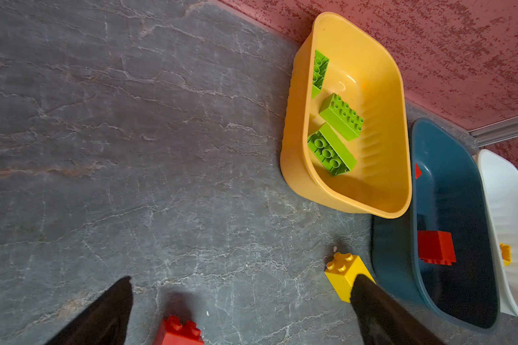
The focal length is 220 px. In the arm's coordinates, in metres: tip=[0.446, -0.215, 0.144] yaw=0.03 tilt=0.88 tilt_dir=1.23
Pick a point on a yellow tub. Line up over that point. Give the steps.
Yellow tub: at (373, 190)
Where the gripper would land: (183, 266)
Error right in the image ≈ 0.253 m
Error up in the image ≈ 0.083 m
Image right, in the arm's axes = (cos(yaw), sin(yaw)) = (cos(0.03), sin(0.03)) = (1.000, 0.030)
Image up, in the arm's axes = (-sin(yaw), cos(yaw)) = (-0.030, 1.000)
Move = error right × image right + error up × image up = 0.253 × (1.000, 0.030) + 0.083 × (-0.030, 1.000) = (0.251, 0.091) m
New position = tip + move = (0.446, -0.215) + (0.251, 0.091) = (0.697, -0.124) m
Length of the move = √(0.251² + 0.091²) = 0.267 m
Lined up to begin with (within 0.02 m)? 0.267 ≥ 0.02, so no
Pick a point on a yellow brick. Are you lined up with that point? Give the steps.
Yellow brick: at (347, 265)
Where the gripper would land: (183, 266)
Error right in the image ≈ 0.179 m
Error up in the image ≈ -0.004 m
Image right, in the arm's axes = (cos(yaw), sin(yaw)) = (cos(0.03), sin(0.03)) = (1.000, 0.030)
Image up, in the arm's axes = (-sin(yaw), cos(yaw)) = (-0.030, 1.000)
Move = error right × image right + error up × image up = 0.179 × (1.000, 0.030) + (-0.004) × (-0.030, 1.000) = (0.179, 0.001) m
New position = tip + move = (0.446, -0.215) + (0.179, 0.001) = (0.625, -0.214) m
Length of the move = √(0.179² + 0.001²) = 0.179 m
Lined up (within 0.02 m)? 0.179 ≥ 0.02, so no
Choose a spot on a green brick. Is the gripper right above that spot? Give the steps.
Green brick: at (340, 116)
Where the gripper would land: (183, 266)
Error right in the image ≈ 0.202 m
Error up in the image ≈ 0.179 m
Image right, in the arm's axes = (cos(yaw), sin(yaw)) = (cos(0.03), sin(0.03)) = (1.000, 0.030)
Image up, in the arm's axes = (-sin(yaw), cos(yaw)) = (-0.030, 1.000)
Move = error right × image right + error up × image up = 0.202 × (1.000, 0.030) + 0.179 × (-0.030, 1.000) = (0.197, 0.185) m
New position = tip + move = (0.446, -0.215) + (0.197, 0.185) = (0.643, -0.030) m
Length of the move = √(0.197² + 0.185²) = 0.270 m
Lined up (within 0.02 m)? 0.270 ≥ 0.02, so no
